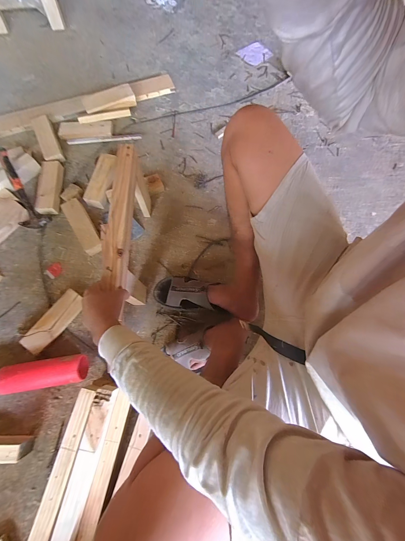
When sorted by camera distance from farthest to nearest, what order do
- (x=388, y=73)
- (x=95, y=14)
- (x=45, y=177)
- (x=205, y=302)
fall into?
(x=95, y=14) > (x=45, y=177) > (x=205, y=302) > (x=388, y=73)

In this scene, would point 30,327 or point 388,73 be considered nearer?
point 388,73

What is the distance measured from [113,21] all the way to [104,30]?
90 millimetres

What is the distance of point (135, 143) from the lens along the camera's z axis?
2.944 feet

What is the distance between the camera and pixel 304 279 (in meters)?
0.452

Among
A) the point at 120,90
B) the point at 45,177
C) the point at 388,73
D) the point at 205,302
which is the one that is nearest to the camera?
the point at 388,73

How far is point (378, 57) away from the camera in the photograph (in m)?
0.222

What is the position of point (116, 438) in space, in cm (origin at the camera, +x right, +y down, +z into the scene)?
(-21.1, 41.3, 55.7)

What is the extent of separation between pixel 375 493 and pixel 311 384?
23.1 centimetres

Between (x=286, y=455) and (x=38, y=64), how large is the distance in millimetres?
1577

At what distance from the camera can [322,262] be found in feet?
1.480

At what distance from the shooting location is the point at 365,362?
21.4 cm

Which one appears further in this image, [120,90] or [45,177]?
[120,90]

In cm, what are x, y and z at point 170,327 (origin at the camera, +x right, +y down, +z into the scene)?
(-9.7, 17.4, 69.7)

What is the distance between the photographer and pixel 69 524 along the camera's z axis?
48.0cm

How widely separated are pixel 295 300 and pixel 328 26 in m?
0.376

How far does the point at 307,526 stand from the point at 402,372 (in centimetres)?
13.0

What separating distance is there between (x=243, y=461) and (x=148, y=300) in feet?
1.842

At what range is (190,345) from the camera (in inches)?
24.35

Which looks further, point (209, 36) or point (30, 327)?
point (209, 36)

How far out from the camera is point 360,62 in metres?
0.217

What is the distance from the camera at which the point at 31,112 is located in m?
0.905

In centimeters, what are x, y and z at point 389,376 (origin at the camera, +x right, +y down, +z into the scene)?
(15.5, 8.8, 18.9)
